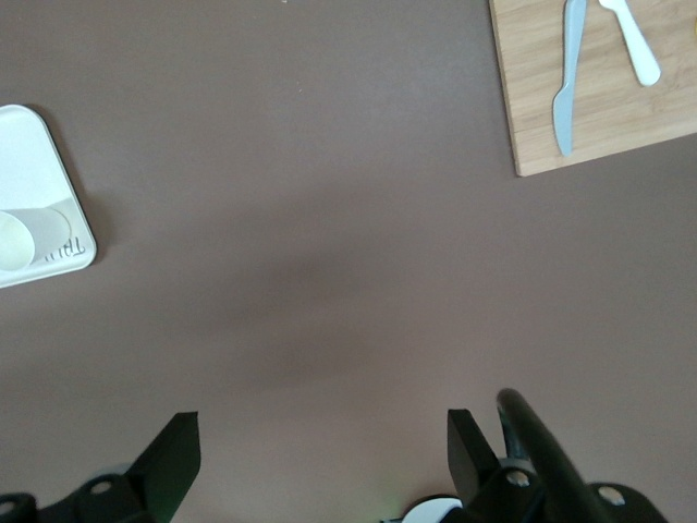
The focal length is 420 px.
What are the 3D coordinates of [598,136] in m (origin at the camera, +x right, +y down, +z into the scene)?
(0.301, -0.154, 0.508)

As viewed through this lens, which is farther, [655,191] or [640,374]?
[640,374]

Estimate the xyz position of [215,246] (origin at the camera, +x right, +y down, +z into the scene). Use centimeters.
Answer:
(-18.5, -2.2, 57.5)

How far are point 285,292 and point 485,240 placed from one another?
0.281 m

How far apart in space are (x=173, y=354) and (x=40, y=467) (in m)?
0.329

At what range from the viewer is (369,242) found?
567mm

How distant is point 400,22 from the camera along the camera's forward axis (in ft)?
1.607

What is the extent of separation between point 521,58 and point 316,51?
0.241m

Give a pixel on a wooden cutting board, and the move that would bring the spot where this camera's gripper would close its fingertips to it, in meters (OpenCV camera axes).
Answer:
(534,120), offset (0.231, -0.232, 0.341)

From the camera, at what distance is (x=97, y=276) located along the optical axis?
1.946 feet

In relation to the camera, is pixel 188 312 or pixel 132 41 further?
pixel 188 312

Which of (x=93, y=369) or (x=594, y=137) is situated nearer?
(x=594, y=137)

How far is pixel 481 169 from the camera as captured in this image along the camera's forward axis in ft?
1.754

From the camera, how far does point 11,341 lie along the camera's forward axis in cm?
62.7

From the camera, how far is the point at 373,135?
0.527 m

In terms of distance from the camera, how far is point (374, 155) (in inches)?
21.02

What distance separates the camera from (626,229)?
0.549m

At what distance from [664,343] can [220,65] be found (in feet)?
2.321
